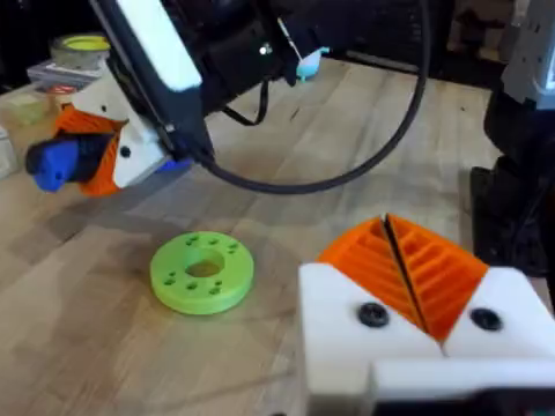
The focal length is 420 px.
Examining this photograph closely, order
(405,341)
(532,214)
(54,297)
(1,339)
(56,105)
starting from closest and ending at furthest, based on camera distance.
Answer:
1. (405,341)
2. (1,339)
3. (54,297)
4. (532,214)
5. (56,105)

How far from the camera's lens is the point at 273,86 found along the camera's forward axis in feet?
2.580

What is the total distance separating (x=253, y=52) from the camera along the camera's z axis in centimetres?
32.6

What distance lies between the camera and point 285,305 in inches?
14.23

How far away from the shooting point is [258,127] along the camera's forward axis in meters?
0.640

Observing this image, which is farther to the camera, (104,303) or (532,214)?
(532,214)

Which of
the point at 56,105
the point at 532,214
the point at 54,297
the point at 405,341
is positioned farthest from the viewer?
the point at 56,105

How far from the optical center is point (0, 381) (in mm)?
286

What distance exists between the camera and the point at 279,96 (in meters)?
0.747

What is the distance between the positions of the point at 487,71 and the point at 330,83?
1087mm

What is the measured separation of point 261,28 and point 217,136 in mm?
296

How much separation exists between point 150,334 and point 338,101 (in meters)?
0.560

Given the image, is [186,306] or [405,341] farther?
[186,306]

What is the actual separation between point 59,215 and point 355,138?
416 mm

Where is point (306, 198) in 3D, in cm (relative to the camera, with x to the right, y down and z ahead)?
(3.5, -1.2, 49.8)

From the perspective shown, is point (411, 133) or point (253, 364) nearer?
point (253, 364)

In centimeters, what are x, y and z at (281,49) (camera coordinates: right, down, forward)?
(0.3, -12.5, 33.2)

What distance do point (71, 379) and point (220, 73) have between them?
9.73 inches

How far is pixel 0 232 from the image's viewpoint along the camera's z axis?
15.91 inches

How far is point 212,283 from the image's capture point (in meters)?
0.349

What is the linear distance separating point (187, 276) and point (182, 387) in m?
0.091

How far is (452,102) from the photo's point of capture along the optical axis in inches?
31.78

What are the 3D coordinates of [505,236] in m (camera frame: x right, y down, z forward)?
(0.240, 0.030, 0.439)
